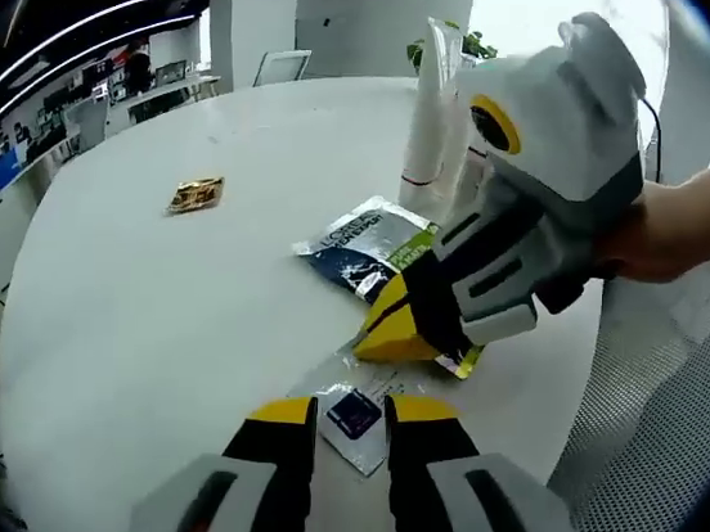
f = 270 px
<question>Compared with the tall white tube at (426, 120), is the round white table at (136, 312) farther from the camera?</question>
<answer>No</answer>
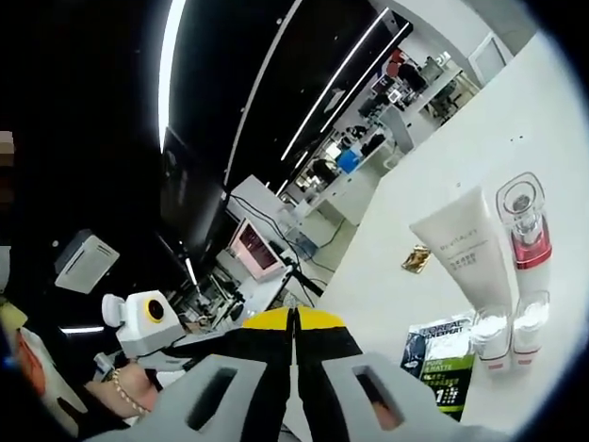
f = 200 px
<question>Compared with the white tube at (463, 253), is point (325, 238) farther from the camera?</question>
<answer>Yes</answer>
